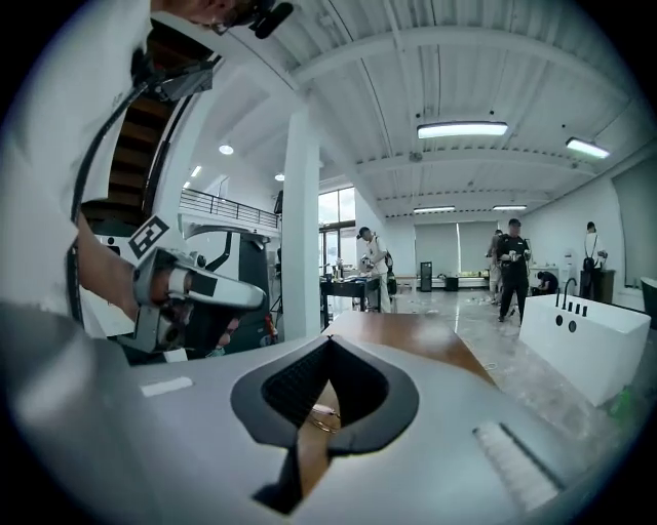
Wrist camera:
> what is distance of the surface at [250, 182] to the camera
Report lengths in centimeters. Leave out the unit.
632
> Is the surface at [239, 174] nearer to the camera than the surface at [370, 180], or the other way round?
surface at [370, 180]
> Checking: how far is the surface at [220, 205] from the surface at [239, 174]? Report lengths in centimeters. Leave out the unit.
161
